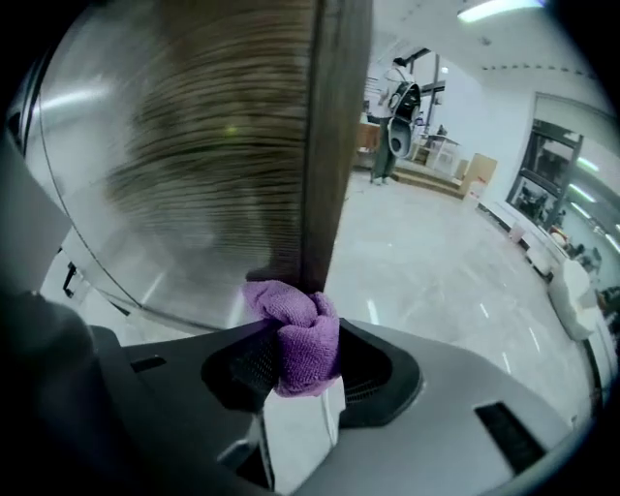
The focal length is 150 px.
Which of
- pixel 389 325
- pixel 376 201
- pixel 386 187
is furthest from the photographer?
pixel 386 187

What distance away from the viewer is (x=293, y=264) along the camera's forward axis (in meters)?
0.099

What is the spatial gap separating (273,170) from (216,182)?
1.22 inches

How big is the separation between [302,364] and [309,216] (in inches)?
3.42

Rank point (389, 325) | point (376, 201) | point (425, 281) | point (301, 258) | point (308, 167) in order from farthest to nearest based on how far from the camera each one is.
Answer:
point (376, 201)
point (425, 281)
point (389, 325)
point (301, 258)
point (308, 167)

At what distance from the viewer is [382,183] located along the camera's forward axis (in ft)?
5.492

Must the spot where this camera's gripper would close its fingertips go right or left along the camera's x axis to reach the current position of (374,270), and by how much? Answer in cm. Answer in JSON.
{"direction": "right", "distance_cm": 28.5}

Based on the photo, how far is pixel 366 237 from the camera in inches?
30.73

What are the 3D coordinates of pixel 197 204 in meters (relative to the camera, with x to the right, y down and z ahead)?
(-0.065, -0.025, 0.072)

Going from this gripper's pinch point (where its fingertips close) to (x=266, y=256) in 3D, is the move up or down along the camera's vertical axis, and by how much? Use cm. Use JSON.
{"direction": "up", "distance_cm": 4.8}

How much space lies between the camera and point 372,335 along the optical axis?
0.223 feet

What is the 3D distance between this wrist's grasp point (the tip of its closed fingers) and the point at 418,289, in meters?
0.636

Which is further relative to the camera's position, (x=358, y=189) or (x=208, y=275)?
(x=358, y=189)

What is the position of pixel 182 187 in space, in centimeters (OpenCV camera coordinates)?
(-7.2, -3.4, 6.4)

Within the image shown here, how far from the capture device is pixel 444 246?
2.521 feet

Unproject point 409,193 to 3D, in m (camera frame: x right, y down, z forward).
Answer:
(1.209, -0.671, 1.531)

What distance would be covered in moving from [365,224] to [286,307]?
900 millimetres

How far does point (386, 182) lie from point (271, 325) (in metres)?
2.167

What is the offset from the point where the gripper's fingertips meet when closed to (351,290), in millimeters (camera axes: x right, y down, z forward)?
(160, 102, 417)

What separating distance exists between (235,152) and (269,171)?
0.018 m

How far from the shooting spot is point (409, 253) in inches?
27.58

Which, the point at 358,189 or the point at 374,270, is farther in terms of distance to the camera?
the point at 358,189

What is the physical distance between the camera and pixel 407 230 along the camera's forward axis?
0.874m

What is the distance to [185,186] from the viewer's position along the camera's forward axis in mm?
64

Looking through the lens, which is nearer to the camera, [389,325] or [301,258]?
[301,258]

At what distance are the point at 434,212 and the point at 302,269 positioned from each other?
1674 millimetres

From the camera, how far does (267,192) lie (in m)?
0.071
